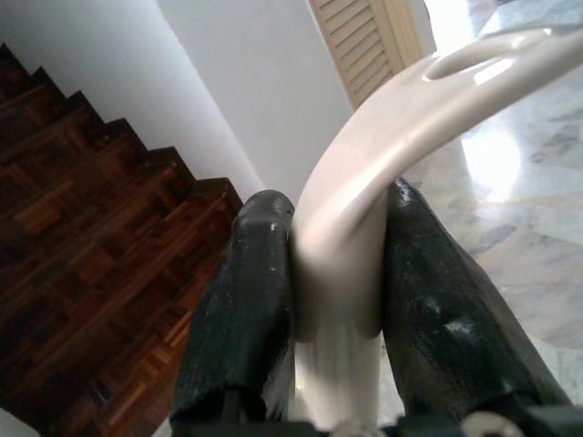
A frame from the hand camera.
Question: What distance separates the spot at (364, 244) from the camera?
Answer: approximately 6.5 centimeters

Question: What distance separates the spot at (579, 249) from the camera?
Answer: approximately 90.5 centimeters

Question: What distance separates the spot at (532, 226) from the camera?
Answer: approximately 101.7 centimeters

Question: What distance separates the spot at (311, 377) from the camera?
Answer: approximately 8.5 centimeters

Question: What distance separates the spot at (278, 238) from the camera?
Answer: approximately 6.9 centimeters

